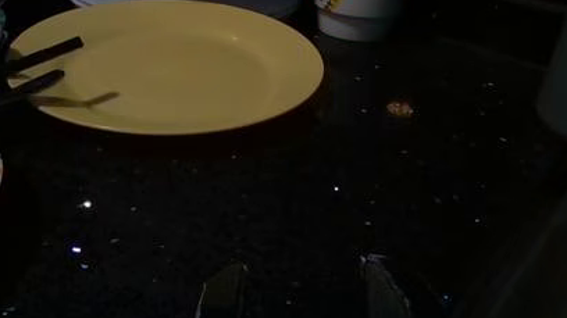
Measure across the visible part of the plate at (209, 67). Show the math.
Actual size ≈ 19.1 cm
Endpoints: (39, 67), (323, 67)
Size in the image = 323 − 39 = 284 px
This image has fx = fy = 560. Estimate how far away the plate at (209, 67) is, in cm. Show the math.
Depth = focal length × actual size ÷ size in the image = 560 × 19.1 ÷ 284 = 37.7 cm
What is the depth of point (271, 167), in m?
0.312
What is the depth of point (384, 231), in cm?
27.6
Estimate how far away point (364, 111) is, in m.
0.382
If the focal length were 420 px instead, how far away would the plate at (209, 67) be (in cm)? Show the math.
Depth = focal length × actual size ÷ size in the image = 420 × 19.1 ÷ 284 = 28.2 cm
